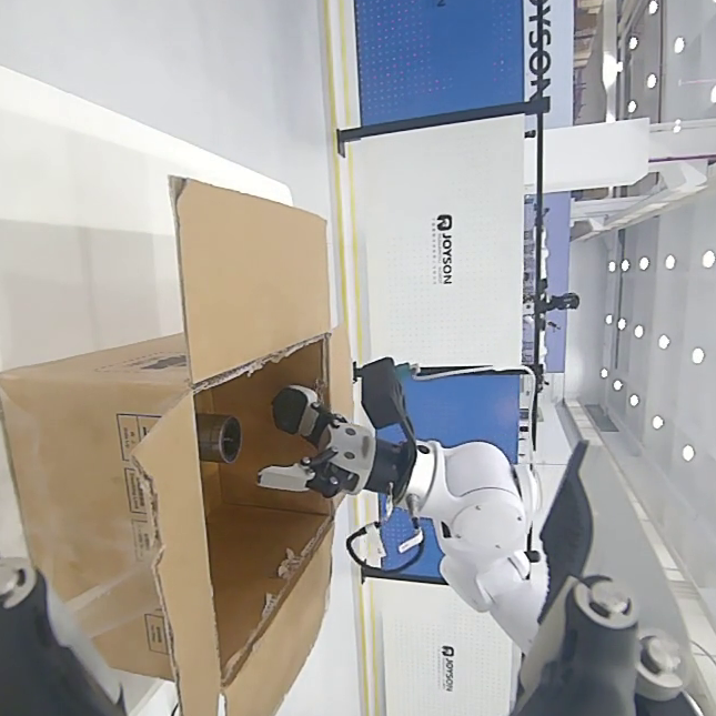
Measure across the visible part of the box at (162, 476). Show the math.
Real size ≈ 34.1 cm
Edges: (138, 673), (199, 183)
Size in the image = √((199 − 138)² + (673 − 183)²) = 494 px
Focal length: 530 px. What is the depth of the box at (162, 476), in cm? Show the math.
Distance = focal length × real size ÷ size in the image = 530 × 34.1 ÷ 494 = 36.6 cm
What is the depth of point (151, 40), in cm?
150.0
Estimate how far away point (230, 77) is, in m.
1.937
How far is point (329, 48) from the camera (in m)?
2.985
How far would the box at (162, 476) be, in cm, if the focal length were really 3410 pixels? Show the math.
Distance = focal length × real size ÷ size in the image = 3410 × 34.1 ÷ 494 = 235.4 cm
